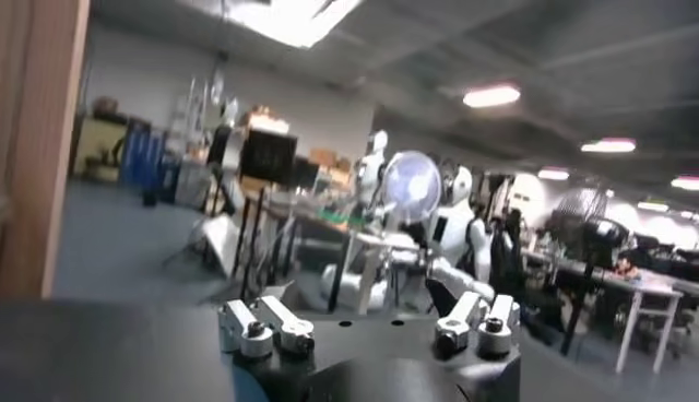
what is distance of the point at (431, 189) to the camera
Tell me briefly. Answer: Roughly 1.84 m.
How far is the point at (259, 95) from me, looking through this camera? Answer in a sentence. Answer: The depth is 7.18 m.
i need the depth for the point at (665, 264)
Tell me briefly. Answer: About 3.13 m.
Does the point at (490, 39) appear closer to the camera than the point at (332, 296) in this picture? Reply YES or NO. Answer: NO
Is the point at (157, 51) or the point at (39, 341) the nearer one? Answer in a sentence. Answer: The point at (39, 341) is closest.
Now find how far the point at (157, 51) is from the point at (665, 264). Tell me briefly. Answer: Looks like 8.30 m.
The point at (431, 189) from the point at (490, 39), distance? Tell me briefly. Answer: Close to 3.26 m.
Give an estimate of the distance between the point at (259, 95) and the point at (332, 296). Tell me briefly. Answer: 5.66 m or so.
